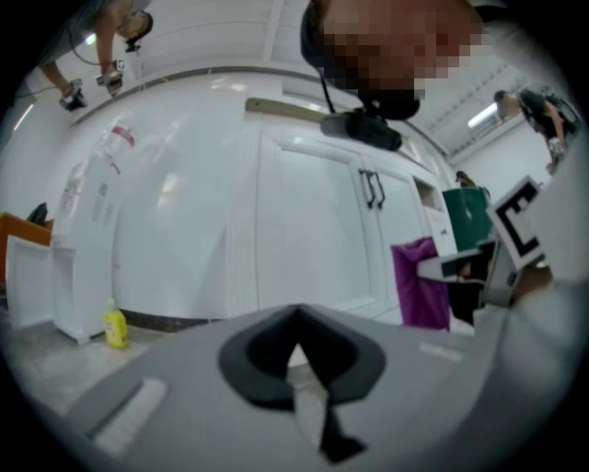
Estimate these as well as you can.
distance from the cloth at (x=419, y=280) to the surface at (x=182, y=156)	122.3 cm.
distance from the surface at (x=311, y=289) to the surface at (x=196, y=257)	63.2 cm.
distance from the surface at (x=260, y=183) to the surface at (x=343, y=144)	28.8 cm.
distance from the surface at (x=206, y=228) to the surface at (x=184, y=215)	15.7 cm.
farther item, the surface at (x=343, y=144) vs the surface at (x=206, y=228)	The surface at (x=206, y=228).
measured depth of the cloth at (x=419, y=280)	15.7 cm.
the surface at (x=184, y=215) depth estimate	62.1 cm.
